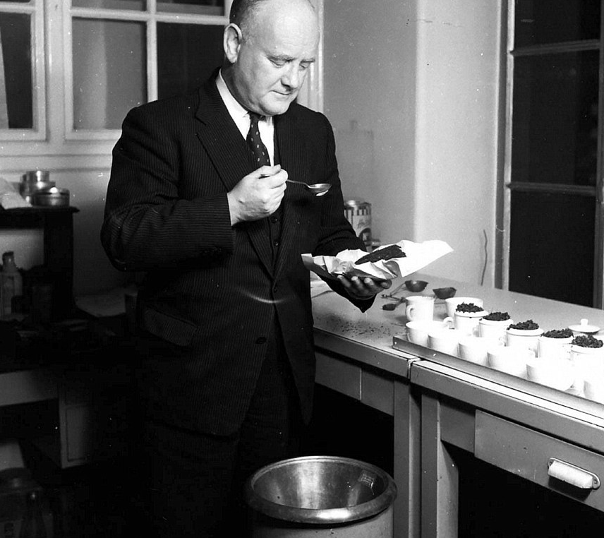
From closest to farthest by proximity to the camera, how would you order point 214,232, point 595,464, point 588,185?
point 595,464
point 214,232
point 588,185

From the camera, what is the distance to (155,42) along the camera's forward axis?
150 inches

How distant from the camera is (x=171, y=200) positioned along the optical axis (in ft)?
7.45

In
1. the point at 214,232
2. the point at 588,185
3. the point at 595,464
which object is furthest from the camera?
the point at 588,185

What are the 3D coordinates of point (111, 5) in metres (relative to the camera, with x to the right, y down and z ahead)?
(-0.79, -1.09, 3.74)

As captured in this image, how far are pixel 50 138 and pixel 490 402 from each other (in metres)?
2.31

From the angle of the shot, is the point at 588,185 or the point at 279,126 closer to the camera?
the point at 279,126

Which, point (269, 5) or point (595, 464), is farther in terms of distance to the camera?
point (269, 5)

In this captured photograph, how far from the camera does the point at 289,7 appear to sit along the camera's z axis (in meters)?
2.25

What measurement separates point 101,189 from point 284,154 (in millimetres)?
1545

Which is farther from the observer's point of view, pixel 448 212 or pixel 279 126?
pixel 448 212

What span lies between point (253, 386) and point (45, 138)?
1814 millimetres

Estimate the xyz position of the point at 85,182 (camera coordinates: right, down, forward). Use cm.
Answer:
(-89, -35, 371)

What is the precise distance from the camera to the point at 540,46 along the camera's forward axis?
3.77 metres

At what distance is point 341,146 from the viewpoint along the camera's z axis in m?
4.11

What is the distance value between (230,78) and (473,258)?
6.43 feet

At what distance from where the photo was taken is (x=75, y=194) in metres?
3.70

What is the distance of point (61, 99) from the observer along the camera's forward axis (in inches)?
143

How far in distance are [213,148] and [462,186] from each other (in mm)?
1874

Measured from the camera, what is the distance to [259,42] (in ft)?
7.41

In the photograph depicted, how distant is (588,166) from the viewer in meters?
3.61

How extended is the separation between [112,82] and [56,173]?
459 millimetres

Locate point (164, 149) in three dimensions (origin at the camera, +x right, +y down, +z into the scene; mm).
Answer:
(-342, -298, 2260)
